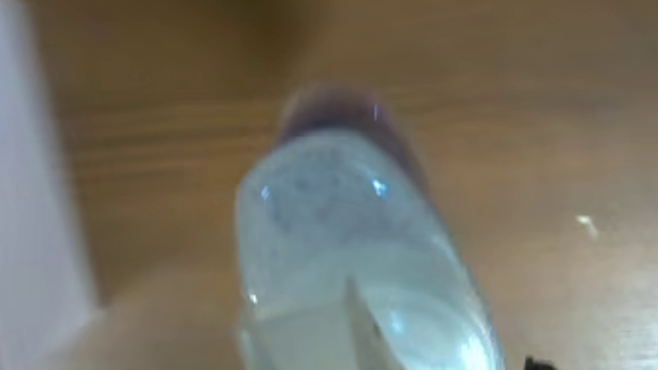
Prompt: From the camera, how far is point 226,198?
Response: about 36.9 cm

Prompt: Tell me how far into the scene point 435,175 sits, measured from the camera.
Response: about 34.7 cm

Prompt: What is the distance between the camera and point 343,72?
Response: about 34.4 cm

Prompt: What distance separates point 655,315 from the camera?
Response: about 34.4 cm

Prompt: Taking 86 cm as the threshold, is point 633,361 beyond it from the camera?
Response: no

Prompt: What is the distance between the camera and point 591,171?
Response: about 33.4 cm

